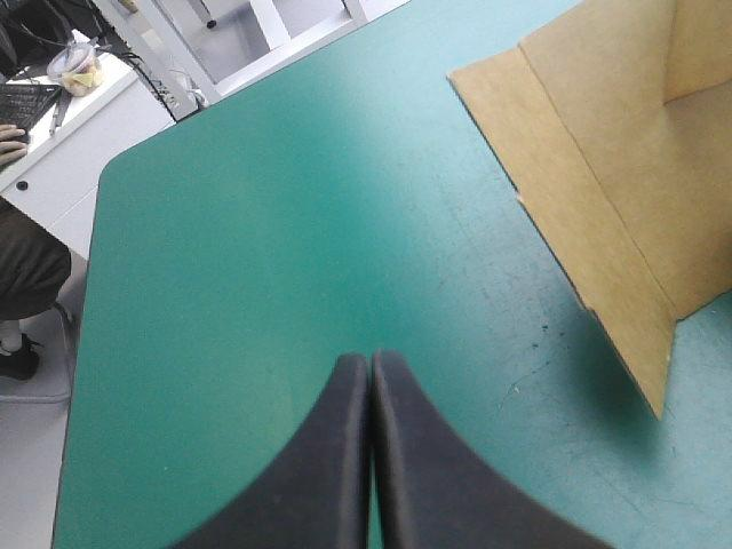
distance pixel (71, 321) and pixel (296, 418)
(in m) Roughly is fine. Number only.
1.8

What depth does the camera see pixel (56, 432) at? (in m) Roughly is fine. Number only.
1.7

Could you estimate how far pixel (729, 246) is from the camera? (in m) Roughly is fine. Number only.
0.3

